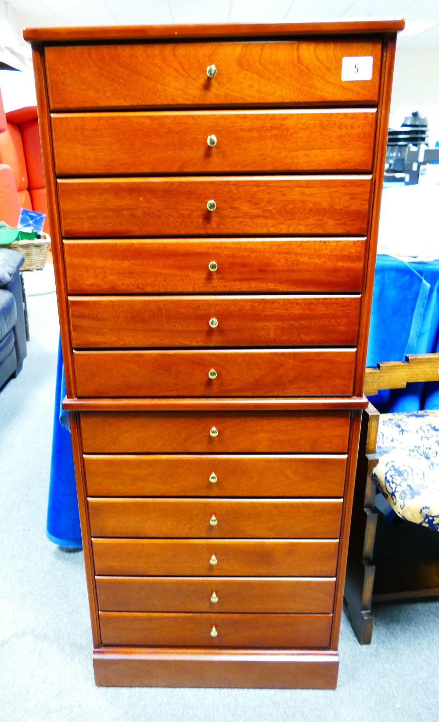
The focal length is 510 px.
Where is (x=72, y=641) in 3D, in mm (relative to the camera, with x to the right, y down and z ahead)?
(-397, 755, 1366)

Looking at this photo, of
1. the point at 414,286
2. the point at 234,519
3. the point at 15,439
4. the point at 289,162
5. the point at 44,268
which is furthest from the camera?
the point at 44,268

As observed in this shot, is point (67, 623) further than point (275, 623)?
Yes

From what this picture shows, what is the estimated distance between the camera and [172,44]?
32.0 inches

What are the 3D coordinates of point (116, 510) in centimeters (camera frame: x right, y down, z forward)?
(-23, 33, 111)

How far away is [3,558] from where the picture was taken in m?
1.66

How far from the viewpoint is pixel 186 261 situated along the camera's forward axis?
92 centimetres

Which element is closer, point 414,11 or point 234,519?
point 234,519

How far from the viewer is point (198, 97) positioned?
84cm

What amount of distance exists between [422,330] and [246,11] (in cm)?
620

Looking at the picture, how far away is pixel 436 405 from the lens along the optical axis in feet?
5.00

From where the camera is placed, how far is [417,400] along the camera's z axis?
1523 mm

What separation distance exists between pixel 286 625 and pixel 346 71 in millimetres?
1160

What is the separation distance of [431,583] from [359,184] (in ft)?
3.78

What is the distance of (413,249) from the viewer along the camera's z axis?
1.44 meters

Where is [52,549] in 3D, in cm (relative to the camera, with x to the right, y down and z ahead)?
(-56, 63, 170)

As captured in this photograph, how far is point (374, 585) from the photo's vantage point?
1.43 m

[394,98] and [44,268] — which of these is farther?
[394,98]

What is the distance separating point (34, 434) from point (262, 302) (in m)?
1.81

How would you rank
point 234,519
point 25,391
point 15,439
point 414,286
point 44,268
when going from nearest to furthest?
point 234,519 < point 414,286 < point 15,439 < point 25,391 < point 44,268

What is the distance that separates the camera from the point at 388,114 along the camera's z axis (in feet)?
2.77

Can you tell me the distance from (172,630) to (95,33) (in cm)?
124

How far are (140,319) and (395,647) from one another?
1.10 metres
